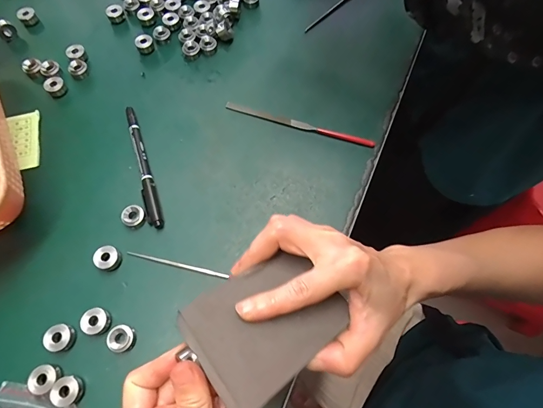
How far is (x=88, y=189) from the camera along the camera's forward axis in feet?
1.078

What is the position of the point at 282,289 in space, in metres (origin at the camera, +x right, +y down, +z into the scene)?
(0.006, 0.051, 0.208)

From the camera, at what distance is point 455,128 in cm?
39.9

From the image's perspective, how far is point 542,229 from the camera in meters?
0.315

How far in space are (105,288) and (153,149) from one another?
5.34 inches

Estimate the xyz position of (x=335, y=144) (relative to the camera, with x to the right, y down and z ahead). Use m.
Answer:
(0.065, -0.060, 0.349)

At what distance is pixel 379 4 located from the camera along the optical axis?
1.422 ft

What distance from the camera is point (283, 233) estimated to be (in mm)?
224

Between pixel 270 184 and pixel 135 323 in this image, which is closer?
pixel 135 323

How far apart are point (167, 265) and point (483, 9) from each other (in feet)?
1.029

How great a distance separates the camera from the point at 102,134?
0.352m

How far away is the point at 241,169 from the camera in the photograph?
337mm

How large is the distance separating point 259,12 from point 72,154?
27.4cm

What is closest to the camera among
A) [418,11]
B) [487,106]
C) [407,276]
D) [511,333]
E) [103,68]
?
[407,276]

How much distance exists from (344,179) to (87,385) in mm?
275

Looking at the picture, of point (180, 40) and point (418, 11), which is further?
point (180, 40)

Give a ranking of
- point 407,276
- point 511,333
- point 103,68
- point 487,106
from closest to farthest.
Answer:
1. point 407,276
2. point 487,106
3. point 103,68
4. point 511,333

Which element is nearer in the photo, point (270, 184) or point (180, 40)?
point (270, 184)

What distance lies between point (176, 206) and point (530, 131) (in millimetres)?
352

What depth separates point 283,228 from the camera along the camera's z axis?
225mm

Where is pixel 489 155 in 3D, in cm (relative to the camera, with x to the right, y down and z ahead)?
(24.6, -5.5, 39.1)

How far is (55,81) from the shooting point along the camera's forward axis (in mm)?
367

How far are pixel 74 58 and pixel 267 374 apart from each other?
381 mm
